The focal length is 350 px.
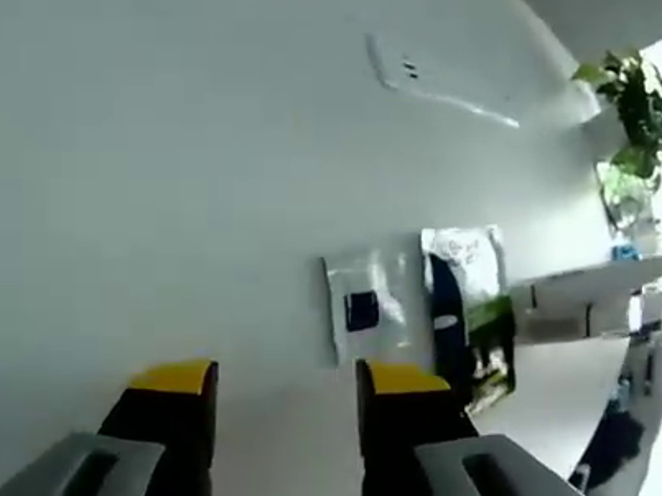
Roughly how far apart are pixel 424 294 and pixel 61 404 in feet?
0.69

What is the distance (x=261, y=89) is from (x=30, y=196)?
135 millimetres

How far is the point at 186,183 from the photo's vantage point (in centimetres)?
15.0

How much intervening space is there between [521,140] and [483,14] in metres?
0.27

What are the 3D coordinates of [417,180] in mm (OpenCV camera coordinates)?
(62, -47, 240)

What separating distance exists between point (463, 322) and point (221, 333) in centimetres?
17.0

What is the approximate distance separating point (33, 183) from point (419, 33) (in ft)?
1.13

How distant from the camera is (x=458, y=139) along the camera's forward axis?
0.29 meters

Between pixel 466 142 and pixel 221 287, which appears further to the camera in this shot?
pixel 466 142

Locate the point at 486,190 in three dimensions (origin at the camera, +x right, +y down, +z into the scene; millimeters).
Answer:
(145, -49, 298)

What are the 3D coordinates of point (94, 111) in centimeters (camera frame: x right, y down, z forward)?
(-11.0, -6.1, 12.6)

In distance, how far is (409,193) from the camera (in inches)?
9.16

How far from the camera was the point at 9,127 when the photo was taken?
0.329 feet

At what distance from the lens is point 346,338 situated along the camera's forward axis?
0.18 meters

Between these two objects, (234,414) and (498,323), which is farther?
(498,323)

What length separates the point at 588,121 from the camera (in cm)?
76.8

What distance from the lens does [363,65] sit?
9.18 inches

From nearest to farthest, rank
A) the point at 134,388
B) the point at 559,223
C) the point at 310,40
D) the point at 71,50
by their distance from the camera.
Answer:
the point at 134,388 → the point at 71,50 → the point at 310,40 → the point at 559,223

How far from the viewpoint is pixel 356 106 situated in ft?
0.72

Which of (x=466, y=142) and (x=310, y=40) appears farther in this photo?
(x=466, y=142)

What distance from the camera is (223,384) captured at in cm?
14.6

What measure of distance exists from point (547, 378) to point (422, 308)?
0.821 ft

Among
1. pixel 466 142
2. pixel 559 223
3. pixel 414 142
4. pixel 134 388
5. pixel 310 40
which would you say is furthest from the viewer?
pixel 559 223
